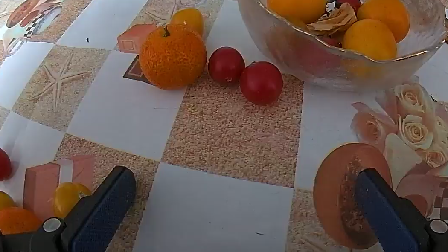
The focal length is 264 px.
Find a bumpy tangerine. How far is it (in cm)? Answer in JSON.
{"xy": [173, 57], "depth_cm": 12.4}
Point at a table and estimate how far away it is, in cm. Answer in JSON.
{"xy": [224, 233], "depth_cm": 9.9}
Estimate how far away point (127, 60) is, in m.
0.156
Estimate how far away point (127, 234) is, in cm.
9.6
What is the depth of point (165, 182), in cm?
11.1
